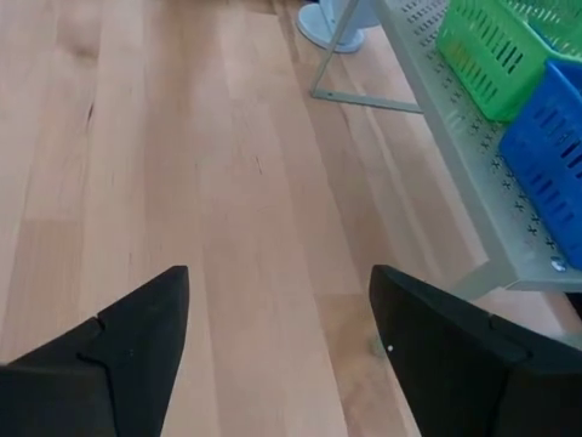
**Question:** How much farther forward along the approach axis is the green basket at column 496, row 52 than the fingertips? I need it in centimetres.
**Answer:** 18.1

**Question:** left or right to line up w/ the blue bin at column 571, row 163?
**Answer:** right

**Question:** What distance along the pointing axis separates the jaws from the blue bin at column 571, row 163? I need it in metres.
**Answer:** 0.106

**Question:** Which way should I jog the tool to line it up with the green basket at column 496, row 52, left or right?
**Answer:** right

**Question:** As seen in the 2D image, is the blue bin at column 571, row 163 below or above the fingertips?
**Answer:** above

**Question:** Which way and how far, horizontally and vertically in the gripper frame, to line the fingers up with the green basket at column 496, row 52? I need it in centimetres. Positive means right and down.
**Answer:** 15.1, -6.6

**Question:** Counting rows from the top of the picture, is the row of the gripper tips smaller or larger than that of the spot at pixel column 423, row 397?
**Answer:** smaller

